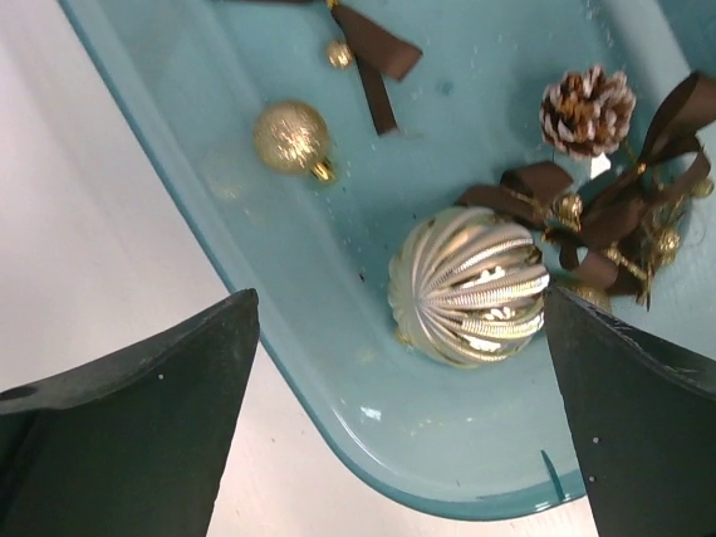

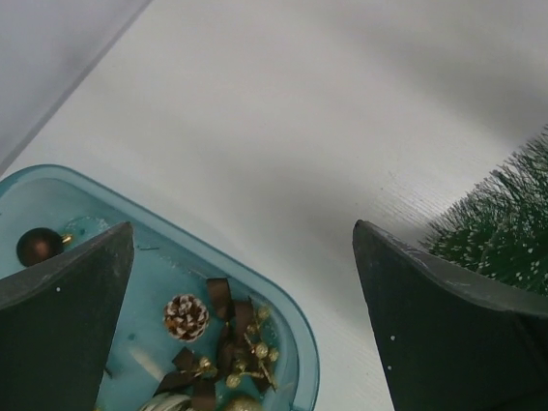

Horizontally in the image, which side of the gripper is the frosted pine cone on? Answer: left
